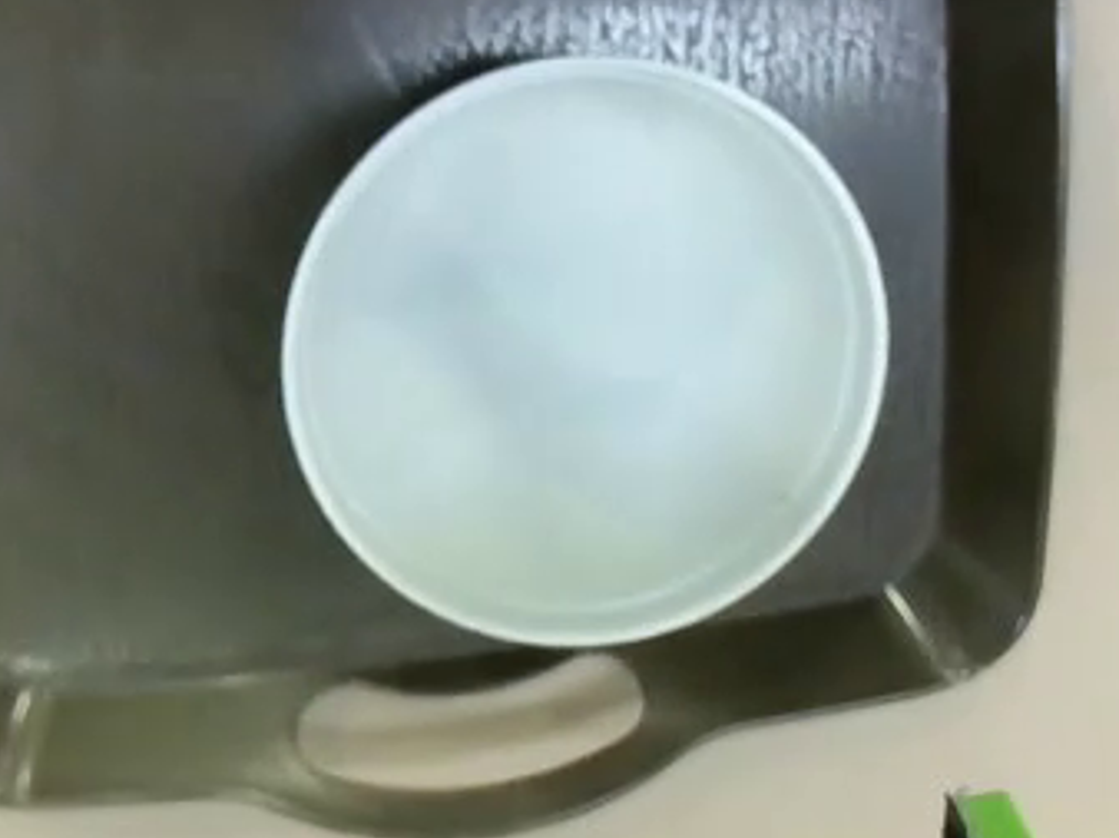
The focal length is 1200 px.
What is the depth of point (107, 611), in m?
0.279
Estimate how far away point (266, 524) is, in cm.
28.4
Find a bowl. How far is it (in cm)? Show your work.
Location: (587, 352)
Endpoints: (584, 57), (584, 647)
Size in pixels = 647 - 57 = 590 px
True size ~ 13.8 cm
Distance = focal length * true size / size in pixels = 1200 * 13.8 / 590 = 28.1 cm
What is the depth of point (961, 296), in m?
0.292
